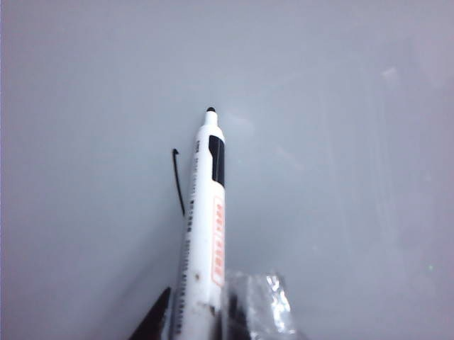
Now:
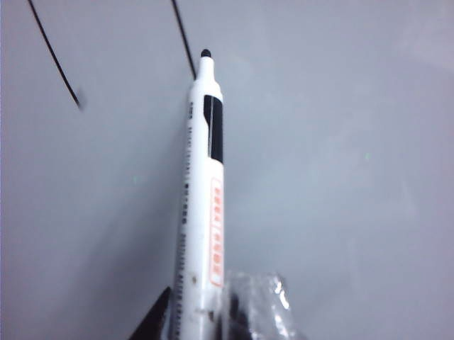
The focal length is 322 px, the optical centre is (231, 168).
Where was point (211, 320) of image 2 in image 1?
moved
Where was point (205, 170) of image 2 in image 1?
moved
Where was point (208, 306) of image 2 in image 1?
moved
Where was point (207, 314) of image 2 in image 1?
moved
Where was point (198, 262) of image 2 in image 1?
moved
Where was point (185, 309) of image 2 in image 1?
moved
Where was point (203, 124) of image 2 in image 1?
moved
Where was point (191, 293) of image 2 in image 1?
moved
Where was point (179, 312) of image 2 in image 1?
on the gripper
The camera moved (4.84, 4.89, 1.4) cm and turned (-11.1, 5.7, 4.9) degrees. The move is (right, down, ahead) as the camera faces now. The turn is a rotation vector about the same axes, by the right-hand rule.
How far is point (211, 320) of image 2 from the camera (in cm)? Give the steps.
Match in image 1: it moved, so can't triangulate
Estimated depth ≈ 8.0 cm
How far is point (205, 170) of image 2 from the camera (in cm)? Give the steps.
Match in image 1: it moved, so can't triangulate
Estimated depth ≈ 10.2 cm
